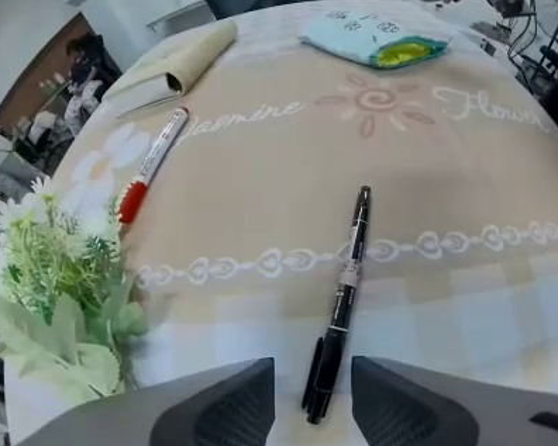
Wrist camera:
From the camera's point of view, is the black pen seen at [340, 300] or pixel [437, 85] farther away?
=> Pixel [437, 85]
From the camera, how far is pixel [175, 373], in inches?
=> About 4.6 in
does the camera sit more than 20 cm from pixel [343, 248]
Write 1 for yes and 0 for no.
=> 0
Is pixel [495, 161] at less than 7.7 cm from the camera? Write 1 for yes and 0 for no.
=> 0
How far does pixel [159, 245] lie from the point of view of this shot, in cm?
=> About 16.7 cm
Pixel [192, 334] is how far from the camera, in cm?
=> About 12.7 cm
